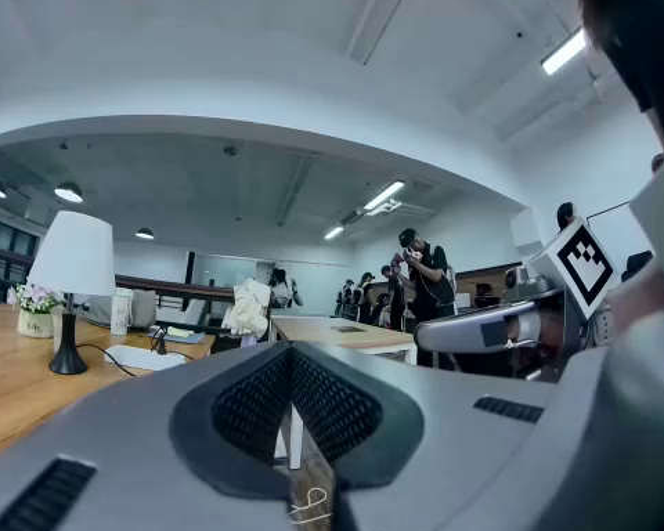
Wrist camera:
Relative to the camera, the point at (418, 227) sits at a depth of 4.84 m.
The camera sees the point at (479, 234) at a depth of 3.42 m.
The camera sees the point at (148, 83) at a depth of 0.87 m.
For the point at (148, 345) versus the point at (219, 241), the deeper object is the point at (219, 241).
With the point at (317, 368) set to zero depth, the point at (168, 215) sits at 4.20 m.
The actual distance between the point at (479, 234) and the point at (418, 227) is close to 1.57 m.
